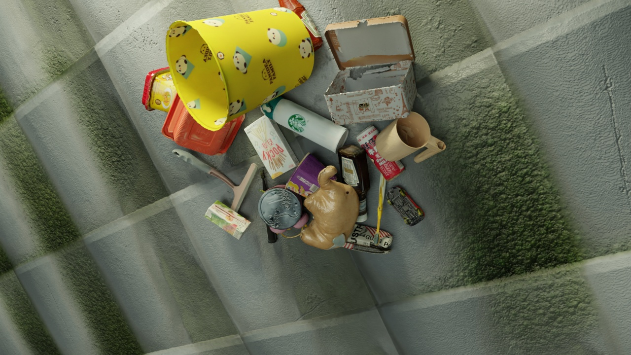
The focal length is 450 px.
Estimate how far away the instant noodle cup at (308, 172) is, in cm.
113.6
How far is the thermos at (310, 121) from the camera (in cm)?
111.2
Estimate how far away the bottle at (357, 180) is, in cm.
110.4
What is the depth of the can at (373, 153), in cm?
106.5
